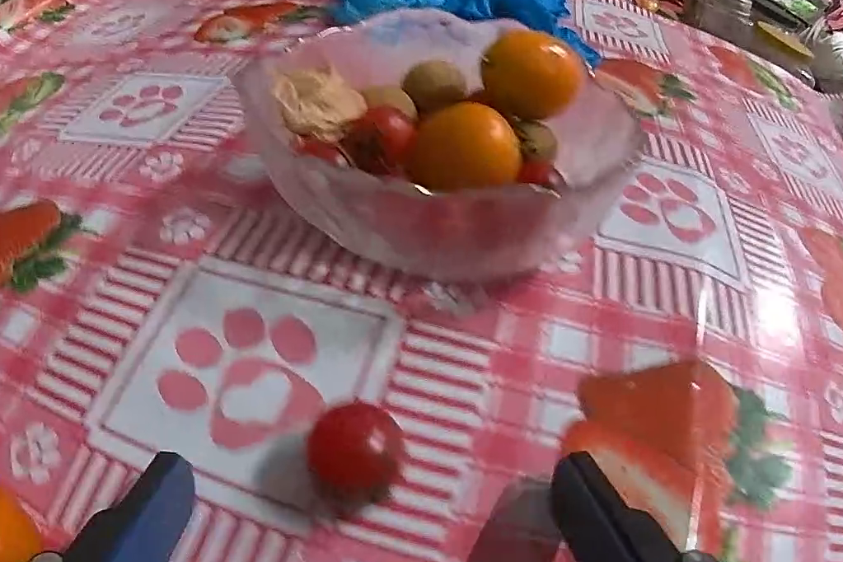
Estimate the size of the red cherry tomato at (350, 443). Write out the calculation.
Physical size ≈ 2.3 cm
Endpoints: (333, 406), (377, 502)
Size in the image = √((377 − 333)² + (502 − 406)²) = 106 px
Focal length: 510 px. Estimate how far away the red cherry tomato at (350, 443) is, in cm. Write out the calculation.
Depth = focal length × physical size / size in the image = 510 × 2.3 / 106 = 11.1 cm
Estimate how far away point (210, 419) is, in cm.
12.9
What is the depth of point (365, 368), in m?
0.14
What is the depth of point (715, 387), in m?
0.13
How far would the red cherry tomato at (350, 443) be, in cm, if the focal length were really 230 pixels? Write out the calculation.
Depth = focal length × physical size / size in the image = 230 × 2.3 / 106 = 5.0 cm
